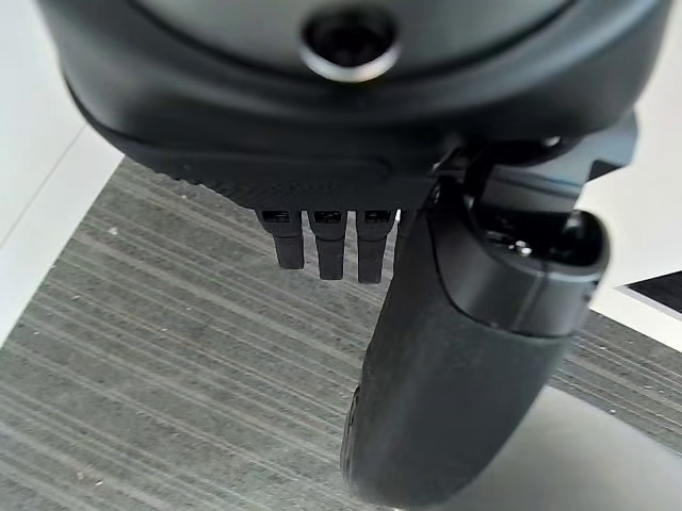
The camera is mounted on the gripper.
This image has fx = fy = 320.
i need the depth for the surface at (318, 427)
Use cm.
49.4 cm

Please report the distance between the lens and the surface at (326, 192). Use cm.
7.7 cm

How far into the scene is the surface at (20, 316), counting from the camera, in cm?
47.4 cm

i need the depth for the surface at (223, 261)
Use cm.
52.4 cm

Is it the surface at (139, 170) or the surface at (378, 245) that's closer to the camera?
the surface at (378, 245)

